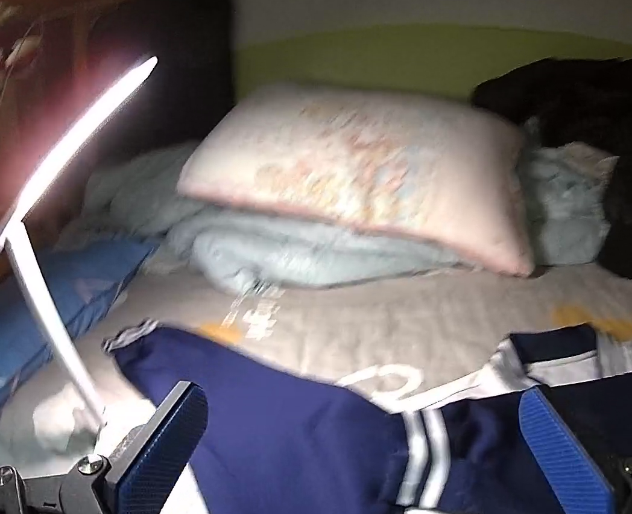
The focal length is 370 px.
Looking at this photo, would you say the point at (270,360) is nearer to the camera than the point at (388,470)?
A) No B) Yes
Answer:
A
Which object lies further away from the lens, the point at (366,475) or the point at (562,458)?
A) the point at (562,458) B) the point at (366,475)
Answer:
B
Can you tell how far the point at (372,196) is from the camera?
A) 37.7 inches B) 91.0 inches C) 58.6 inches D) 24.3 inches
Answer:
D
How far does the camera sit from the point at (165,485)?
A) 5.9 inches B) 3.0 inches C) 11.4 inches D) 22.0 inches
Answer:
B
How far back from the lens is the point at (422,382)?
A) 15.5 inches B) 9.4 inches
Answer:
A
